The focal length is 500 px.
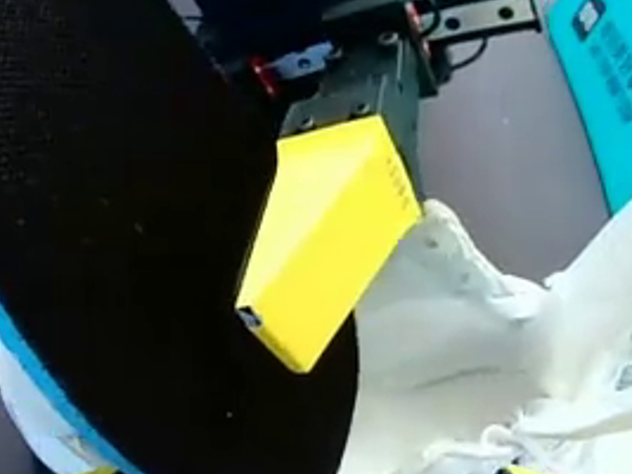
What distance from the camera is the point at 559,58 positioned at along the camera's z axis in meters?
0.504

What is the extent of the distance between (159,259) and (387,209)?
4.2 cm

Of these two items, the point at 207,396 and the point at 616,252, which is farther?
the point at 616,252

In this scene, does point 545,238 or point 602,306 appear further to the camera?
point 545,238

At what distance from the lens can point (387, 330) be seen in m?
0.153

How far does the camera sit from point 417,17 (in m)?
0.125

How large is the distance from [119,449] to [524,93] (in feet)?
1.528

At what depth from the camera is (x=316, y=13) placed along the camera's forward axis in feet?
0.427

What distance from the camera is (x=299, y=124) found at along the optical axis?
0.095m

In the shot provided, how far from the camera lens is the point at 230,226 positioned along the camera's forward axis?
0.286 ft

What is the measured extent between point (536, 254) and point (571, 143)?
6.39 inches

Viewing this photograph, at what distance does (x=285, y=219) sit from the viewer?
82mm

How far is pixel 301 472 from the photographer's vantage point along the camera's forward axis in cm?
9.4

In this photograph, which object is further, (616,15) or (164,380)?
(616,15)

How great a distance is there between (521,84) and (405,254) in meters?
0.381

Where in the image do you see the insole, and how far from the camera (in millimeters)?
[50,112], 57 millimeters

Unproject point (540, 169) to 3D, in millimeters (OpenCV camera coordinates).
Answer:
(178, -57, 367)

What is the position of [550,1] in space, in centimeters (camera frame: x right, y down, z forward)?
(35.1, -36.7, 64.0)
